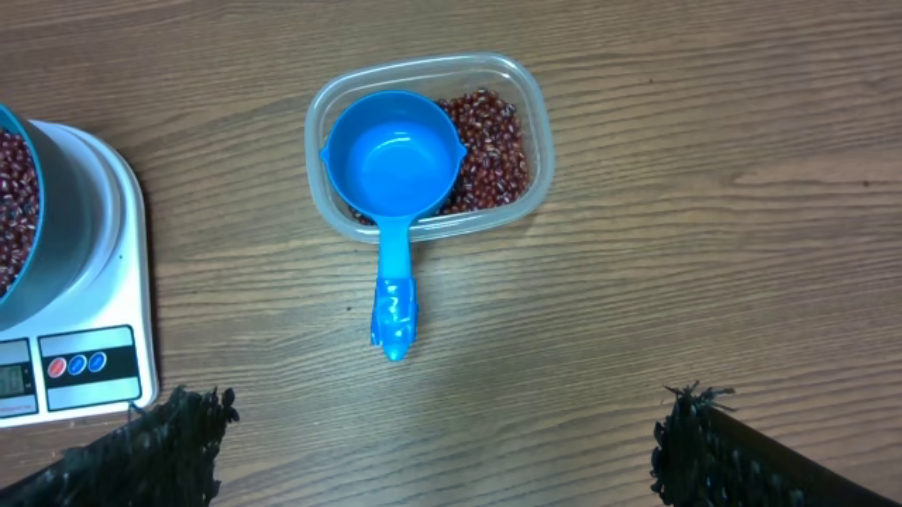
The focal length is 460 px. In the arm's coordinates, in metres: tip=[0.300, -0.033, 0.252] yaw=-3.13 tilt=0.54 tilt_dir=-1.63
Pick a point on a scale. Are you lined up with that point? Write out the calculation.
Scale: pixel (76, 352)
Going straight down, the gripper lands at: (435, 333)
Error right in the image: about -0.260 m
Error up in the image: about -0.015 m
Image right, in the arm's axes = (cos(yaw), sin(yaw)) = (cos(-3.13), sin(-3.13)) = (-1.000, -0.012)
Image up, in the arm's axes = (-sin(yaw), cos(yaw)) = (0.012, -1.000)
Move = error right * image right + error up * image up = -0.260 * (-1.000, -0.012) + (-0.015) * (0.012, -1.000) = (0.260, 0.018) m
New position = tip + move = (0.300, -0.033) + (0.260, 0.018) = (0.560, -0.015) m
Distance to move = sqrt(0.260^2 + 0.018^2) = 0.261 m
Lined up (within 0.02 m)? 0.261 >= 0.02, so no
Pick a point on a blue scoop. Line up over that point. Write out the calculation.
Blue scoop: pixel (392, 154)
Going straight down, the gripper lands at: (435, 333)
Error right in the image: about -0.032 m
Error up in the image: about 0.131 m
Image right, in the arm's axes = (cos(yaw), sin(yaw)) = (cos(-3.13), sin(-3.13)) = (-1.000, -0.012)
Image up, in the arm's axes = (-sin(yaw), cos(yaw)) = (0.012, -1.000)
Move = error right * image right + error up * image up = -0.032 * (-1.000, -0.012) + 0.131 * (0.012, -1.000) = (0.034, -0.131) m
New position = tip + move = (0.300, -0.033) + (0.034, -0.131) = (0.334, -0.164) m
Distance to move = sqrt(0.034^2 + (-0.131)^2) = 0.135 m
Lined up already (within 0.02 m)? 0.135 >= 0.02, so no
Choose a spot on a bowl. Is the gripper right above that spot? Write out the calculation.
Bowl: pixel (446, 76)
Going straight down, the gripper lands at: (435, 333)
Error right in the image: about 0.005 m
Error up in the image: about 0.177 m
Image right, in the arm's axes = (cos(yaw), sin(yaw)) = (cos(-3.13), sin(-3.13)) = (-1.000, -0.012)
Image up, in the arm's axes = (-sin(yaw), cos(yaw)) = (0.012, -1.000)
Move = error right * image right + error up * image up = 0.005 * (-1.000, -0.012) + 0.177 * (0.012, -1.000) = (-0.003, -0.177) m
New position = tip + move = (0.300, -0.033) + (-0.003, -0.177) = (0.297, -0.210) m
Distance to move = sqrt((-0.003)^2 + (-0.177)^2) = 0.177 m
Lined up (within 0.02 m)? 0.177 >= 0.02, so no
